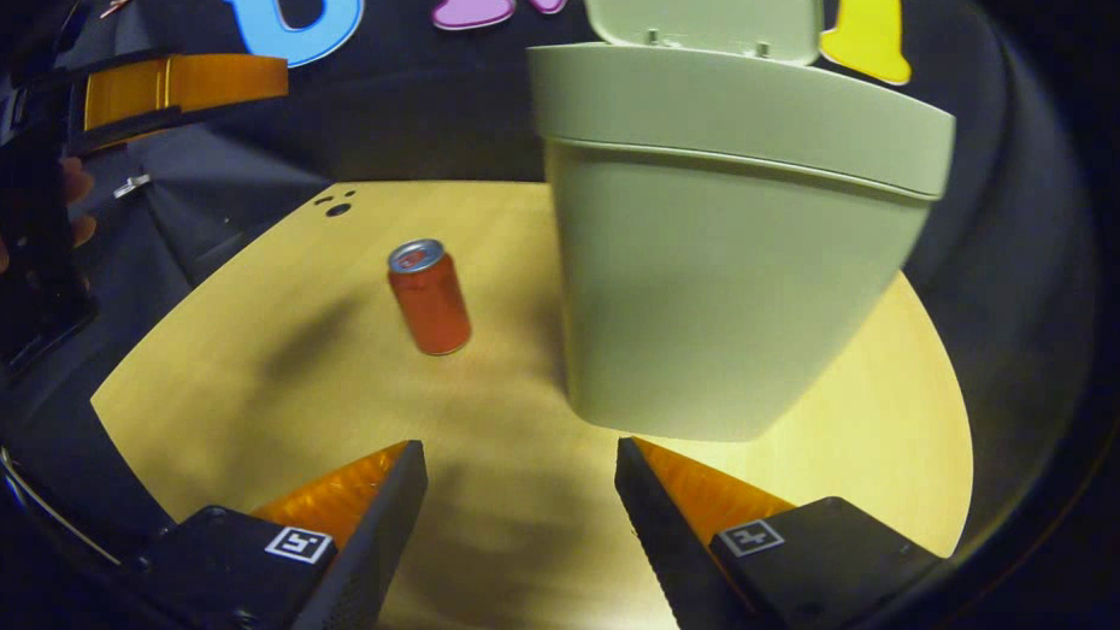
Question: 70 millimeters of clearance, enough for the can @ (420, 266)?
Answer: Yes

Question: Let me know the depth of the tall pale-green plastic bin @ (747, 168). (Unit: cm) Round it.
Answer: 12 centimeters

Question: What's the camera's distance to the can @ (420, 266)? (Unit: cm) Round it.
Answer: 32 centimeters

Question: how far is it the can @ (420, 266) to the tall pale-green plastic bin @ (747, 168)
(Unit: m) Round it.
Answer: 0.26 meters

